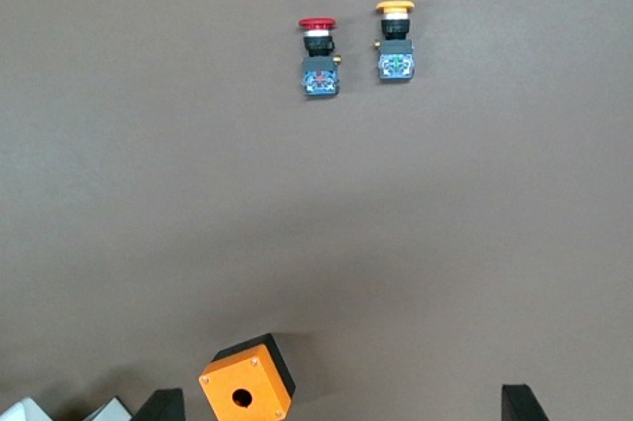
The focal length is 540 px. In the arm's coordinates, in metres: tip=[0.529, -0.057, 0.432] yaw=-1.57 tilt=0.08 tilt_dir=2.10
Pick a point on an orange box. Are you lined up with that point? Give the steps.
Orange box: pixel (246, 382)
Where the gripper would land: (391, 194)
Offset right in the picture ~ -0.154 m
Offset up in the picture ~ -0.194 m
Picture right, in the arm's axes = (cos(yaw), sin(yaw)) = (cos(-1.57), sin(-1.57)) = (0.001, -1.000)
Picture up, in the arm's axes = (-sin(yaw), cos(yaw)) = (1.000, 0.001)
Move = offset right * picture right + offset up * picture up = -0.154 * (0.001, -1.000) + (-0.194) * (1.000, 0.001) = (-0.194, 0.154) m
New position = tip + move = (0.529, -0.057) + (-0.194, 0.154) = (0.335, 0.097) m
Length of the move = sqrt((-0.194)**2 + 0.154**2) = 0.248 m
Lined up (within 0.02 m)? 0.248 >= 0.02, so no
